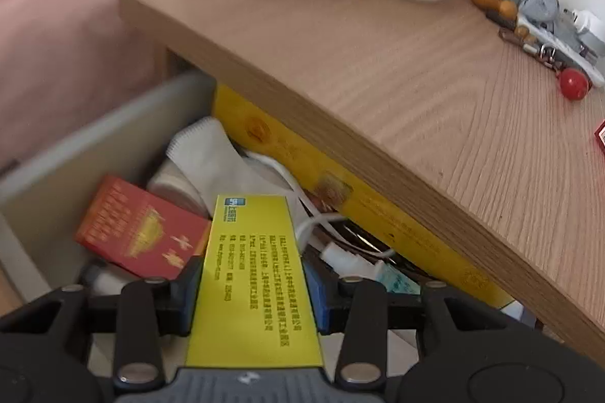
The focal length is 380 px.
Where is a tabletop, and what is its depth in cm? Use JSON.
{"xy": [424, 87], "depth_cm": 21.2}
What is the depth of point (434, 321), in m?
0.070
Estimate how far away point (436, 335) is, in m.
0.066
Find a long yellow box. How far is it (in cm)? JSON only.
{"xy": [372, 209], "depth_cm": 26.0}
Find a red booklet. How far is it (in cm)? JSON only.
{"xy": [142, 230], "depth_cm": 24.7}
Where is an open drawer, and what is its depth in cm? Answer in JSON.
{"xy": [40, 194], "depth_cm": 22.5}
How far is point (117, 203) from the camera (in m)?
0.255
